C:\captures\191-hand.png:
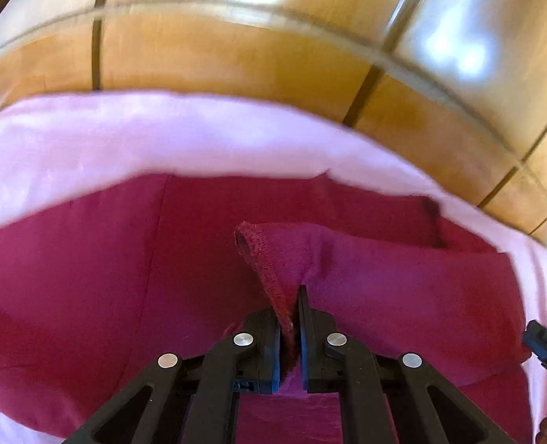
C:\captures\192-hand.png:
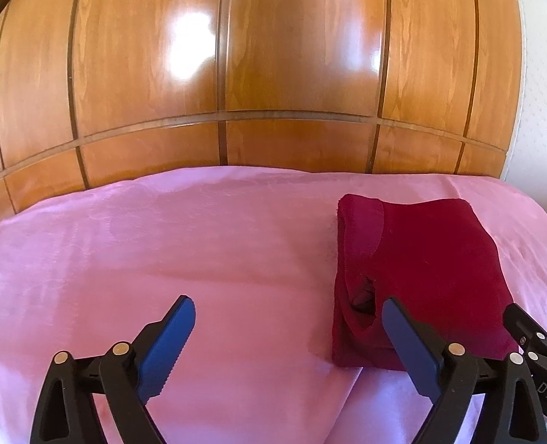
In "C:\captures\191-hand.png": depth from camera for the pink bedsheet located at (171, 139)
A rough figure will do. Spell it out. twenty-one centimetres
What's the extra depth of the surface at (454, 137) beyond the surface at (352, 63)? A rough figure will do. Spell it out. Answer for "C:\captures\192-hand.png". thirteen centimetres
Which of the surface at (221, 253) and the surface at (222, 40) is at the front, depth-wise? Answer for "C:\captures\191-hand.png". the surface at (221, 253)
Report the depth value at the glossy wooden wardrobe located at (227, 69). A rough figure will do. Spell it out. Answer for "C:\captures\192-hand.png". forty-three centimetres
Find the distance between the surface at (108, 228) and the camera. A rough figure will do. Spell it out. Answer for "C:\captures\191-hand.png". thirteen centimetres
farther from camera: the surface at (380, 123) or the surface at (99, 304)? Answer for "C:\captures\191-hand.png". the surface at (380, 123)
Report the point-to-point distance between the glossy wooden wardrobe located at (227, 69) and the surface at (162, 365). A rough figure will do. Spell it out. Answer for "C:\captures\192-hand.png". fifty-one centimetres
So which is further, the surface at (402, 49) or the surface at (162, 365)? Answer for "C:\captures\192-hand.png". the surface at (402, 49)
